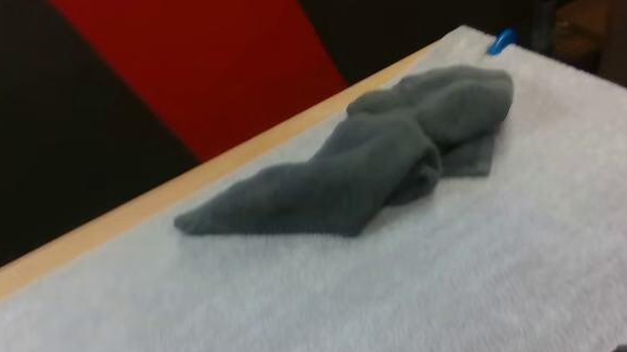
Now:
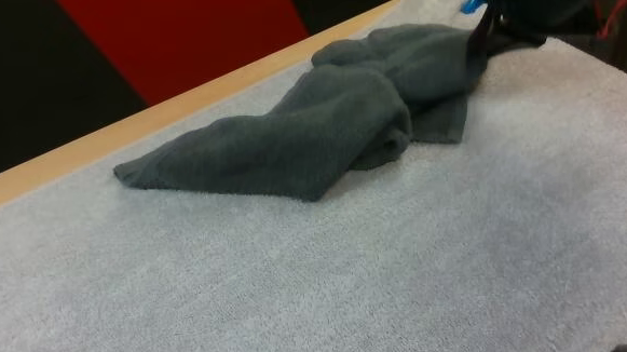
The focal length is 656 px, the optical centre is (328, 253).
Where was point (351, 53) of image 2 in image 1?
[381, 100]
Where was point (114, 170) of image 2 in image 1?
[174, 220]
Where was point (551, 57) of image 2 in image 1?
[575, 89]
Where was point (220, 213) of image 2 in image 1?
[269, 253]
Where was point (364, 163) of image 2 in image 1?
[399, 199]
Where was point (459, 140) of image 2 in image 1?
[488, 172]
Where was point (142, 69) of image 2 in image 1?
[196, 129]
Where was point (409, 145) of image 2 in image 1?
[440, 179]
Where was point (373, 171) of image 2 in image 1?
[408, 206]
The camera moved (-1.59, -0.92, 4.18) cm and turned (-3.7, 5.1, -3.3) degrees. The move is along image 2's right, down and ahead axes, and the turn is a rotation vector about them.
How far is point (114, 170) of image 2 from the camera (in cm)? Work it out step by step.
Same point in image 1: (174, 220)
Lens distortion: small
With the camera's turn undone = (174, 220) rotated by (3.7, -5.1, 3.3) degrees = (113, 165)
Shift in y = 165 - 170 = -5 px, too small to triangulate
Depth by eye ≈ 59.2 cm
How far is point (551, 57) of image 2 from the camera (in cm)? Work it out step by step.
Same point in image 1: (575, 89)
Lens distortion: small
With the camera's turn undone = (575, 89) rotated by (3.7, -5.1, 3.3) degrees = (524, 62)
Shift in x = 524 - 551 = -27 px
Pixels from centre = 524 - 328 = 196 px
Depth = (focal length × move right - pixels from centre × move ahead) / shift = (656 × (-1.59) - 196 × 4.18) / (-27) = (-1043.04 - 819.28) / (-27) = -1862.32 / (-27) = 69.0 cm
